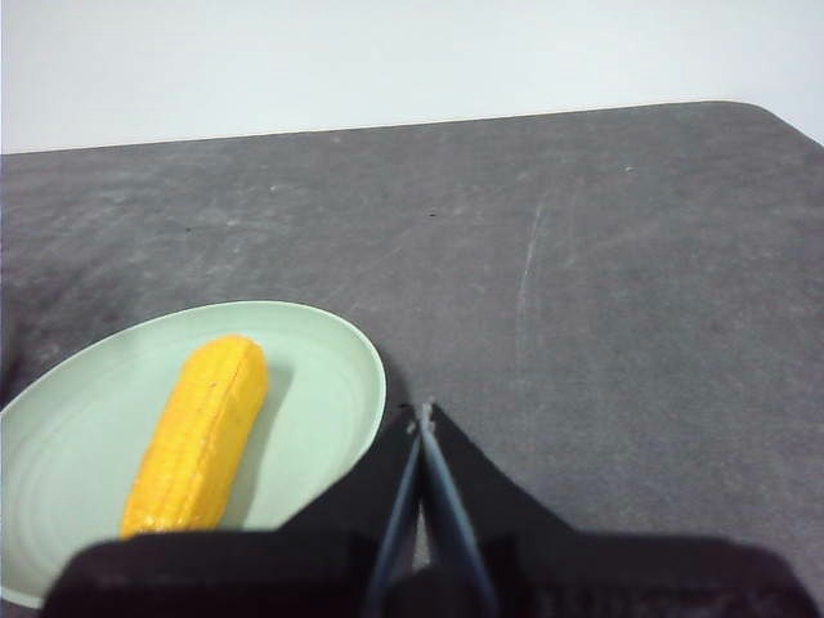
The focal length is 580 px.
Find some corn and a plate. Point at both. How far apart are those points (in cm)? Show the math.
Corn: at (200, 431), depth ≈ 25.6 cm
Plate: at (322, 386), depth ≈ 32.5 cm
Gap across the image ≈ 4.3 cm
Depth gap = 32.5 - 25.6 = 6.9 cm
Total distance = √(gap across the image² + depth gap²) = √(4.3² + 6.9²) = 8.1 cm
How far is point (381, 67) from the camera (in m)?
0.723
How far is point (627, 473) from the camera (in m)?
0.264
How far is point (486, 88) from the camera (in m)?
0.731
